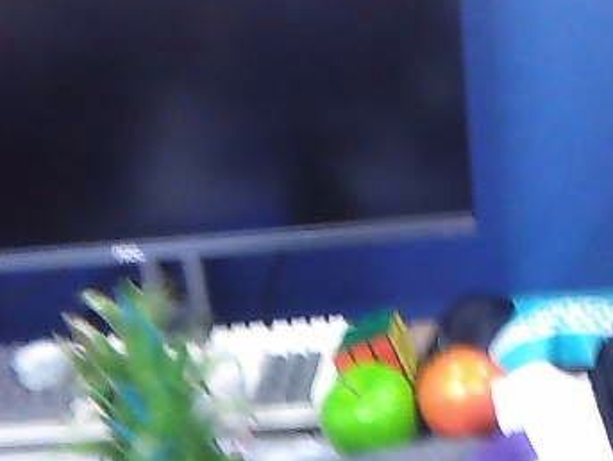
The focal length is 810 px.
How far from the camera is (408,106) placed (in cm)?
67.6

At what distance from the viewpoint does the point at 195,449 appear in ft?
1.429

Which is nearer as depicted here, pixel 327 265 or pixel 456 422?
pixel 456 422

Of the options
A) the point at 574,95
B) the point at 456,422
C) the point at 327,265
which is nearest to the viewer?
the point at 456,422

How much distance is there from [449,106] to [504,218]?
0.203 metres

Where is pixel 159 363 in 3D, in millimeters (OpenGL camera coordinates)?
(-74, -68, -427)

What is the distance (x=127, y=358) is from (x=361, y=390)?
11.34 inches

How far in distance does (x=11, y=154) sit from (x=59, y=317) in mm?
269

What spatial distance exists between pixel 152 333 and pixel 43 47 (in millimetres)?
371

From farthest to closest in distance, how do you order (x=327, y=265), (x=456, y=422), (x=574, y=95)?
(x=327, y=265) > (x=574, y=95) > (x=456, y=422)

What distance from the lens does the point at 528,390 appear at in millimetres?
617

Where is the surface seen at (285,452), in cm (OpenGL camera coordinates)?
(-1.8, -19.2, -71.5)

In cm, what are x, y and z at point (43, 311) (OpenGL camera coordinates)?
(-29.3, -9.1, -95.1)

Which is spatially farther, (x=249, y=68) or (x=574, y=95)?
(x=574, y=95)

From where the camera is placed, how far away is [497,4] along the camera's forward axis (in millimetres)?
762

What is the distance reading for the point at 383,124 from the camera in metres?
0.684

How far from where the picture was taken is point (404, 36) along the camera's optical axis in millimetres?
656

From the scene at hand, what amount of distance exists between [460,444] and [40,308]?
53.2 centimetres

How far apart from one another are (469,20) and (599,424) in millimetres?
396

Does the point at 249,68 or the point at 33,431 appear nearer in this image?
the point at 249,68

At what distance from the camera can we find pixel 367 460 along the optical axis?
63.6cm

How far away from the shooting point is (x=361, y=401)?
0.663 m

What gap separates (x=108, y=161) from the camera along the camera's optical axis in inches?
28.77
